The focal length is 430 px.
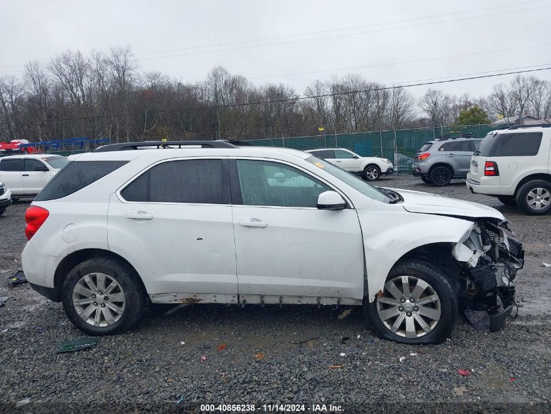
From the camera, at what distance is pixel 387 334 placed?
378cm

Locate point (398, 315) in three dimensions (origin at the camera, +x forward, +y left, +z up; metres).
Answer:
(3.74, -1.08, -0.95)

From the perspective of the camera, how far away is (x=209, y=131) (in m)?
42.3

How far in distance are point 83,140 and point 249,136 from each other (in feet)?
63.8

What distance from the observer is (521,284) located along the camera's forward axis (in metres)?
5.18

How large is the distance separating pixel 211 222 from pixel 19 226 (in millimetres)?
9501

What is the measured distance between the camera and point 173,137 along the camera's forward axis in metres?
41.1

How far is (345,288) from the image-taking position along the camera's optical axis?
3764mm

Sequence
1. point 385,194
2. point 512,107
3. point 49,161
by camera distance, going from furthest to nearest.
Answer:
point 512,107 → point 49,161 → point 385,194

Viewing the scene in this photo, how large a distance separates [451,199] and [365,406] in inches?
98.9

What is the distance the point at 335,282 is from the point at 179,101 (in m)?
48.5

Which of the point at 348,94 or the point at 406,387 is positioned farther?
the point at 348,94

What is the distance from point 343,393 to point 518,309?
7.97 ft

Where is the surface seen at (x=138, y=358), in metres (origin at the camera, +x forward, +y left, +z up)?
(3.72, 1.20, -1.31)

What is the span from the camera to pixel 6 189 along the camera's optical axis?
12900 millimetres

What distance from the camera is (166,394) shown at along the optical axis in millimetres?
3171

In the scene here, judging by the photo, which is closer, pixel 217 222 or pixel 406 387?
pixel 406 387

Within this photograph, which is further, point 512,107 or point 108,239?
point 512,107

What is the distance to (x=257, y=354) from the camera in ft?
12.2

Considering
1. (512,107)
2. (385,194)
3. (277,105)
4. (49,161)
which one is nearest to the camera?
(385,194)

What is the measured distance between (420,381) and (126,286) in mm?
2644

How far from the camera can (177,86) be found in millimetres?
51053

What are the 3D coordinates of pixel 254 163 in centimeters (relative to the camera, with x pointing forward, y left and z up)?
(403, 19, 41)
